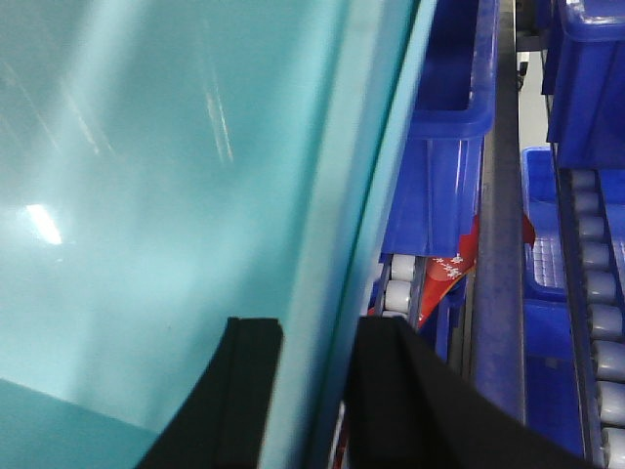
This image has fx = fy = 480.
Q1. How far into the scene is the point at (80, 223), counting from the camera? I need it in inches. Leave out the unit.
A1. 8.6

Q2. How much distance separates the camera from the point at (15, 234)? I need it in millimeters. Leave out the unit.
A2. 236

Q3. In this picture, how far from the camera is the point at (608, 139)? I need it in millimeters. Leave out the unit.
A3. 508

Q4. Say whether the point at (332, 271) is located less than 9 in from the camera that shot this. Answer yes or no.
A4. Yes.

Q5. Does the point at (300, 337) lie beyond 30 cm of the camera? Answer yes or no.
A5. No.

